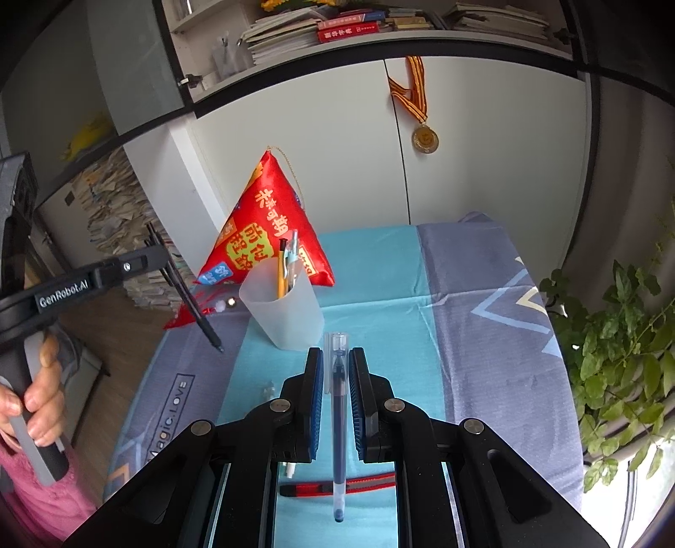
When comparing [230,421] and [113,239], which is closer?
[230,421]

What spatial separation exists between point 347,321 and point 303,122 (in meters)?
0.471

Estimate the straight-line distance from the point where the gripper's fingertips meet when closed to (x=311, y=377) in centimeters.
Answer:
3.5

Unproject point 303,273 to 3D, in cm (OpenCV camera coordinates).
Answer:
(-3.3, -1.5, 26.6)

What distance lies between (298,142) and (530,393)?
64.5 centimetres

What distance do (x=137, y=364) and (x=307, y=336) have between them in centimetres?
138.5

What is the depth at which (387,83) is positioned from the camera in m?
0.413

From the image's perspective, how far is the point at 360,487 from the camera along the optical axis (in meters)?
0.177

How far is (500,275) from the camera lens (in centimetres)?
30.7

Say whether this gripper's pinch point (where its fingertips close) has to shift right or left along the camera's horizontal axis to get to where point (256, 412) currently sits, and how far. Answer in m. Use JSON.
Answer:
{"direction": "left", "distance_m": 0.026}

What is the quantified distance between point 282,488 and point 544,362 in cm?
29.9

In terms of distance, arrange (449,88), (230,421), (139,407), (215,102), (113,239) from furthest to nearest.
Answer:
1. (113,239)
2. (215,102)
3. (449,88)
4. (139,407)
5. (230,421)

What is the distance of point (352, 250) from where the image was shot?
0.426m

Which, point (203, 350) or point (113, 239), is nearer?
point (203, 350)

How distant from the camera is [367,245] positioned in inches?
16.72

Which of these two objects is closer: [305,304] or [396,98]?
[305,304]

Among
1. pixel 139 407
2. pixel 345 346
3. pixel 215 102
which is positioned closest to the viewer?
pixel 345 346

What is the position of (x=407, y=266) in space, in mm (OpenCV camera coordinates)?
(105, -31, 366)

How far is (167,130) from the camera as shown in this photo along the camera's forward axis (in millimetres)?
479

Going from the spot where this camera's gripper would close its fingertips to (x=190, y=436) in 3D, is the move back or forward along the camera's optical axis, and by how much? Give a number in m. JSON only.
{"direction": "back", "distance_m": 0.070}

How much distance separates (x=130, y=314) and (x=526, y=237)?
2.222 m

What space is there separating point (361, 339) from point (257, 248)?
178 mm

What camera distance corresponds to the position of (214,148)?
1.900ft

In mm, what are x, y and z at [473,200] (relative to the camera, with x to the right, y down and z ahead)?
(353, -224, 569)

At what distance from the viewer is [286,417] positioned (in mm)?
74

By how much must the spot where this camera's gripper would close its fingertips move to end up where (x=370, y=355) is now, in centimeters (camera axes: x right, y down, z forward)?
(3.9, 3.9, 15.2)

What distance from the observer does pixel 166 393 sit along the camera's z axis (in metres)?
0.294
